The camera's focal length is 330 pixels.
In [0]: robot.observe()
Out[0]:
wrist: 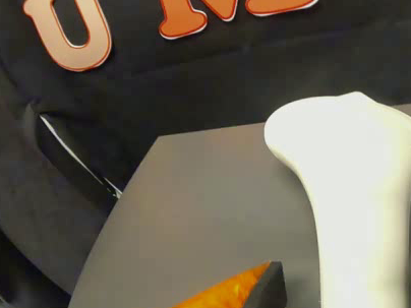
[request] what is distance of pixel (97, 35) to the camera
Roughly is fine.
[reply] Maybe 71 centimetres.
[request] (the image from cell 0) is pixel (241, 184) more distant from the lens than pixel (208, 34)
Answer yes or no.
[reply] No.
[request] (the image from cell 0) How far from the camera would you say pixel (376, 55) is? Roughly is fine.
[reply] Pixel (376, 55) sits about 59 centimetres away.
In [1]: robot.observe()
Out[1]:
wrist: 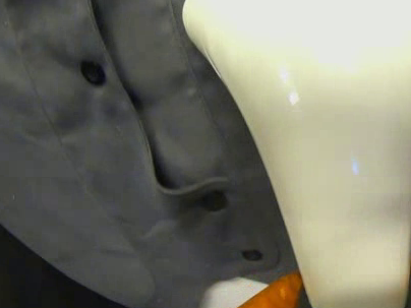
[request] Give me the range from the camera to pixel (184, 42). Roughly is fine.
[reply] I'd say 15 centimetres.
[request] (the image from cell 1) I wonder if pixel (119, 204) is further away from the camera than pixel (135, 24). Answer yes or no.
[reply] Yes.
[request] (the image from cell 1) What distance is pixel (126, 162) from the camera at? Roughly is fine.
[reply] 21 centimetres from the camera.
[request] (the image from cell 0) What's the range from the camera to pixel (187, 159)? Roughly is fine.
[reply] It's roughly 30 centimetres from the lens.
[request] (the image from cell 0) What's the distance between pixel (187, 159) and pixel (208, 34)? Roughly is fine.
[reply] Around 44 centimetres.
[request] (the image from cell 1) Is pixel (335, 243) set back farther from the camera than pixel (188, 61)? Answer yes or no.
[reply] No.
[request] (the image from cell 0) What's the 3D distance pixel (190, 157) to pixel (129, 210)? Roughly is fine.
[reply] Straight line: 8 centimetres.
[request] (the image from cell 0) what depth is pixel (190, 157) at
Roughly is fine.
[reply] Close to 30 centimetres.
